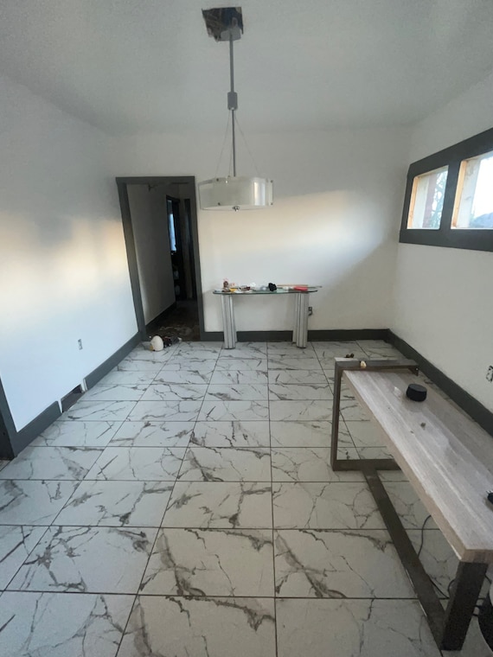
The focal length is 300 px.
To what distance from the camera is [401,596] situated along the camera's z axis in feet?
4.34

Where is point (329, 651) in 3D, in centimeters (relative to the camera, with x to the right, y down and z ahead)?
(32, 125, 117)

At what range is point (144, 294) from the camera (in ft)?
15.1

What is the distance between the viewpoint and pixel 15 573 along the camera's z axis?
1496mm

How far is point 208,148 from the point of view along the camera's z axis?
143 inches

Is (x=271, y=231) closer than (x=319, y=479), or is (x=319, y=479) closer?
(x=319, y=479)

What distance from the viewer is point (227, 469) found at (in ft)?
6.73

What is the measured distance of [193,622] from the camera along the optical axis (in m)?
1.28

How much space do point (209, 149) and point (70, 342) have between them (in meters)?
2.67

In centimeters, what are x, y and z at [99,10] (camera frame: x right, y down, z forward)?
(-73, -159, 153)

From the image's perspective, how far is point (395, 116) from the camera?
10.1ft

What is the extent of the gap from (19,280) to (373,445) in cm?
289

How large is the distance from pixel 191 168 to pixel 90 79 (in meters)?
1.54

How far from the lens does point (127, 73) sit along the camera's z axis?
2.15 meters

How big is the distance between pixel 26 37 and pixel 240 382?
9.46ft

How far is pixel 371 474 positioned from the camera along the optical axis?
1.95m

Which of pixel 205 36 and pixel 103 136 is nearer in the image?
pixel 205 36

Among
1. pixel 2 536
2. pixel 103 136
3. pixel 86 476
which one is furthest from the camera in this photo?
pixel 103 136

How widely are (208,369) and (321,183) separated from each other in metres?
2.64

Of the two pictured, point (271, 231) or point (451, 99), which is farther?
point (271, 231)

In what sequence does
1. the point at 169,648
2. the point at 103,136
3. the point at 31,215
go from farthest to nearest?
1. the point at 103,136
2. the point at 31,215
3. the point at 169,648

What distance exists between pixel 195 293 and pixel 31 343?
4.86m

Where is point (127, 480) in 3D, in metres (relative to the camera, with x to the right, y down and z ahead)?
(-0.77, 0.99, 2.01)
